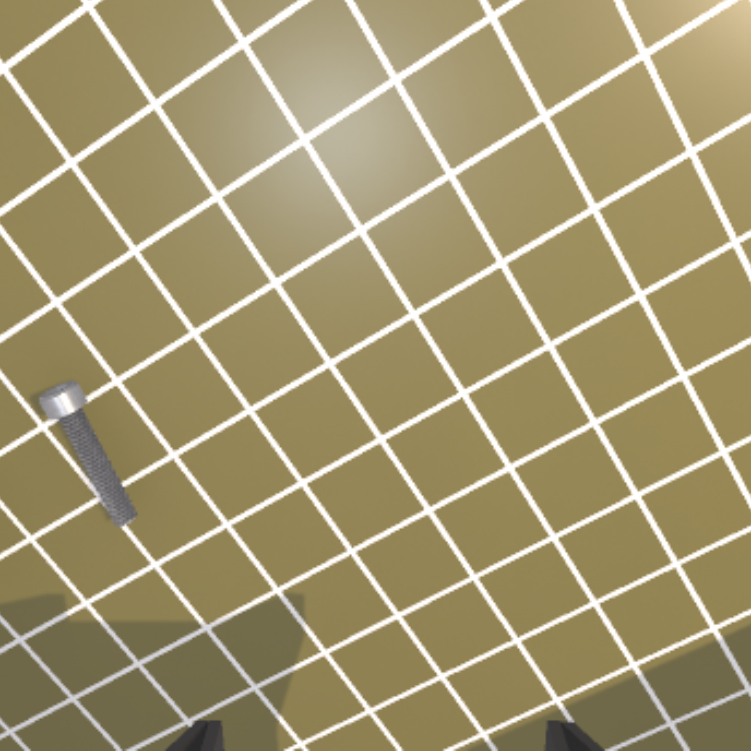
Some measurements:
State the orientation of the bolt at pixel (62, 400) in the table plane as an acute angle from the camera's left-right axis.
70 deg
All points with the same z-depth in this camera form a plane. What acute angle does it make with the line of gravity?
69 deg
